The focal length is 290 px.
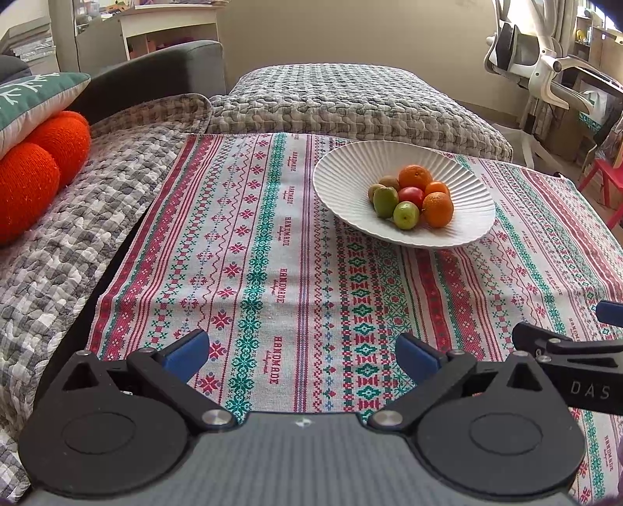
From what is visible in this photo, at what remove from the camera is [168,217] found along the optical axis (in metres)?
0.315

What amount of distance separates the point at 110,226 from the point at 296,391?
27.6cm

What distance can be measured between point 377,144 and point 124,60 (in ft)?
3.328

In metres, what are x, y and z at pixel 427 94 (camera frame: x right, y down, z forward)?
(0.265, -0.364, 0.495)

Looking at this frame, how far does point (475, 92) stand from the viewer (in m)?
1.530

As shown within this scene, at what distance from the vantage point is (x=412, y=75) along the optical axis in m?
0.675

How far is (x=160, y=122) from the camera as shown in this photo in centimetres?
45.1

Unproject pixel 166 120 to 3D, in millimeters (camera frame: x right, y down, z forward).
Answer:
(-264, -282, 466)

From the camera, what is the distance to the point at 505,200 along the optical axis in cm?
35.3

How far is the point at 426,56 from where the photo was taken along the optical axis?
4.644ft

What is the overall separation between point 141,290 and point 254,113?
346 millimetres

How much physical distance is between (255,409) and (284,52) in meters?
1.986

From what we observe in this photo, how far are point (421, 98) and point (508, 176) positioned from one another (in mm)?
224

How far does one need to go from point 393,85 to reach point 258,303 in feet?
1.910

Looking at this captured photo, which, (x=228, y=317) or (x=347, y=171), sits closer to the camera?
(x=228, y=317)

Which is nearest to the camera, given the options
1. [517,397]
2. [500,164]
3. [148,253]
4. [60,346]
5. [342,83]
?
[517,397]

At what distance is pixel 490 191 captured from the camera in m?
0.367

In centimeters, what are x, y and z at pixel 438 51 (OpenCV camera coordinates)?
(90.4, -142.9, 136.9)

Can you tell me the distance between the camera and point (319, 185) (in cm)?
29.7

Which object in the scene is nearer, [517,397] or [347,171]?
[517,397]

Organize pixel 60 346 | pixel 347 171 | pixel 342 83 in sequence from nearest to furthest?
1. pixel 60 346
2. pixel 347 171
3. pixel 342 83

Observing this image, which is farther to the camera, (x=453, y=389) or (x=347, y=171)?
(x=347, y=171)

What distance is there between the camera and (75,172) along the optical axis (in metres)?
0.317
